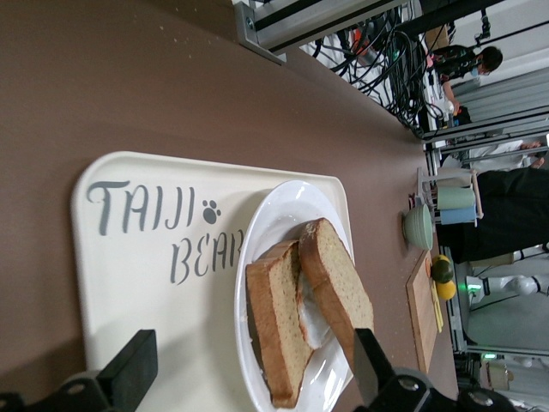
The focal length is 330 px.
> Robot, is the bread slice located at (341, 298) under 250 mm from your finger tips? Return a boolean.
True
> Find the gripper displacement, left-right and up-down in the camera view, that aligns it with the white plate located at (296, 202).
29 mm to the right, 55 mm up
> How much approach distance remains between the fingertips and the white plate?
Approx. 178 mm
